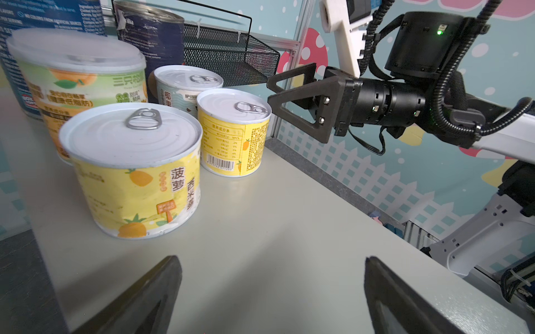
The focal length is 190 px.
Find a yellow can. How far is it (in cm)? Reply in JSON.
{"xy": [132, 145], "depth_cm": 11.1}
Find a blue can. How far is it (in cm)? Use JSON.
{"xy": [62, 14], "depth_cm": 15.8}
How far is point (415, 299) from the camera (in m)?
0.07
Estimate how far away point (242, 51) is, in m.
0.59
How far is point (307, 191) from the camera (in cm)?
21.0
